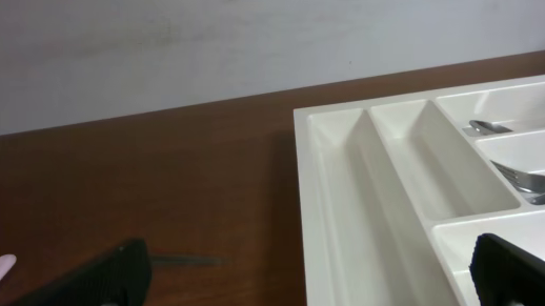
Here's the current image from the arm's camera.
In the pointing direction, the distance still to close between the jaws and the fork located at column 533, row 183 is 0.212 metres.
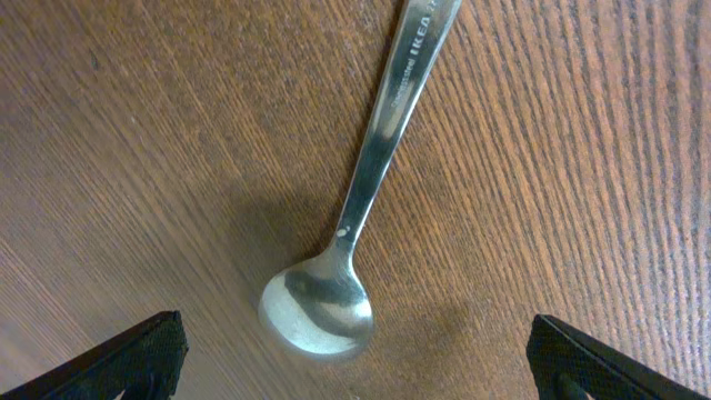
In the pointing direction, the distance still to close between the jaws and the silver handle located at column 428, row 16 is 0.033 metres.
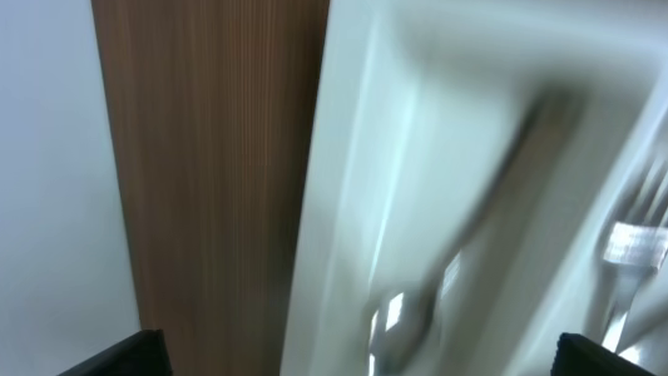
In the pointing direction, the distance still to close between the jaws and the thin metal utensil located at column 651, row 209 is 0.093 metres.
